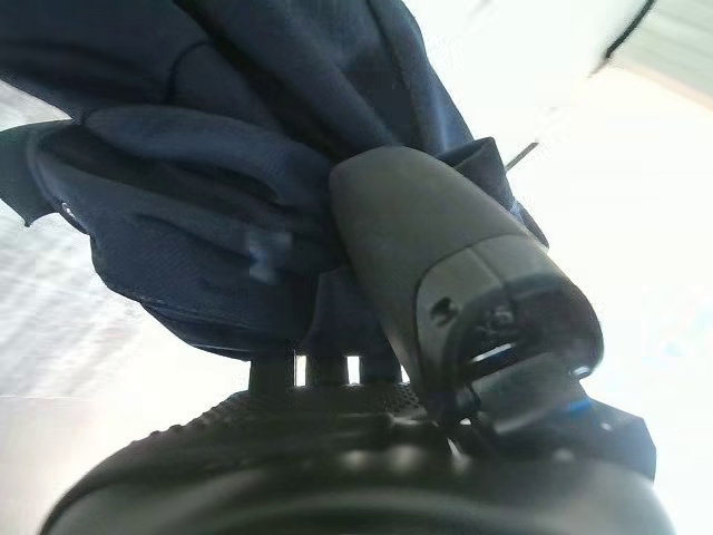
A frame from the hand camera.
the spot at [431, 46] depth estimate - 1.35 metres
